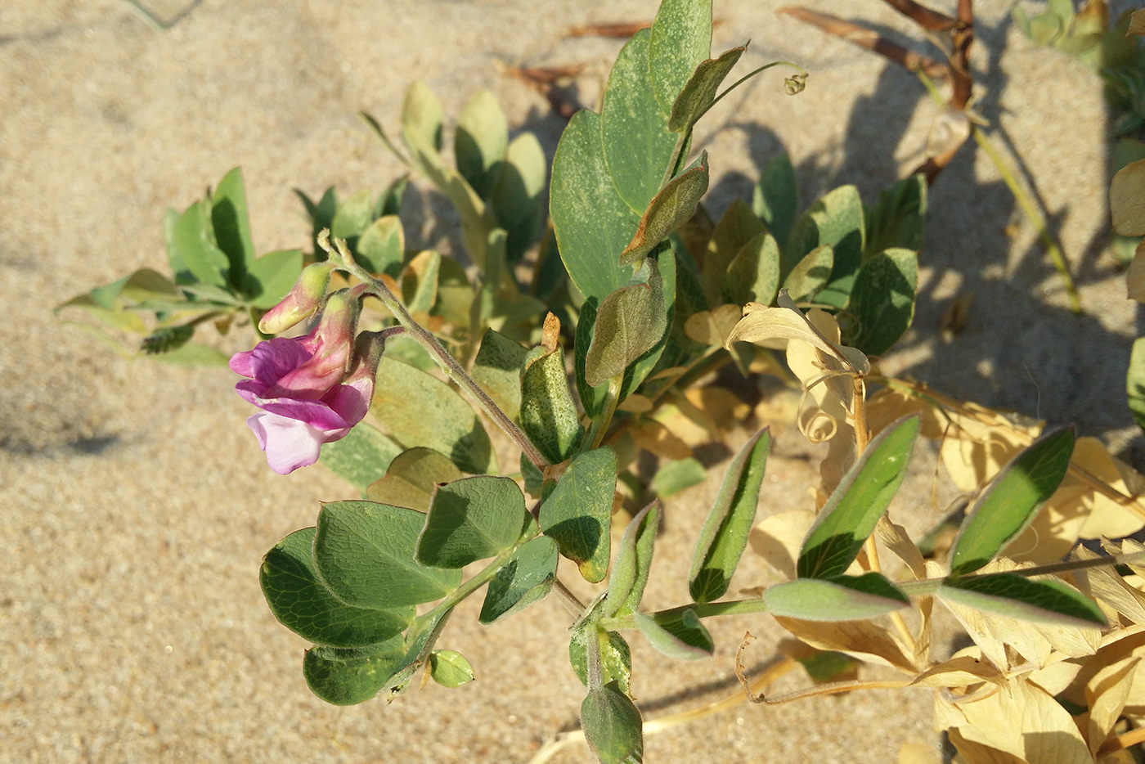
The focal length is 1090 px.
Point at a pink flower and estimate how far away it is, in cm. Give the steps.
Location: (308, 386)
Opposite edges: (267, 462), (356, 301)
Size in the image = √((356 - 267)² + (462 - 301)²) = 184 px
Physical size ≈ 2.6 cm
Depth = focal length × physical size / size in the image = 1090 × 2.6 / 184 = 15.4 cm
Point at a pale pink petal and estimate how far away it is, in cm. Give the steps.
Location: (286, 441)
Opposite edges: (246, 420), (317, 457)
Size in the image = √((317 - 246)² + (457 - 420)²) = 80 px
Physical size ≈ 1.1 cm
Depth = focal length × physical size / size in the image = 1090 × 1.1 / 80 = 15.0 cm
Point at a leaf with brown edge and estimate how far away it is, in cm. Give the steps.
Location: (667, 211)
Opposite edges: (623, 265), (707, 152)
Size in the image = √((707 - 623)² + (265 - 152)²) = 141 px
Physical size ≈ 2.0 cm
Depth = focal length × physical size / size in the image = 1090 × 2.0 / 141 = 15.5 cm
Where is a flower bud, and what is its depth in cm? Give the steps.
Location: (299, 299)
Opposite edges: (266, 334), (332, 263)
Size in the image = √((332 - 266)² + (334 - 263)²) = 97 px
Physical size ≈ 1.4 cm
Depth = focal length × physical size / size in the image = 1090 × 1.4 / 97 = 15.7 cm
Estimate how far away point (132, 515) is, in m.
0.274
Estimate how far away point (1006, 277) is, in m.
0.266
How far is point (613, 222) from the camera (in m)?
0.182
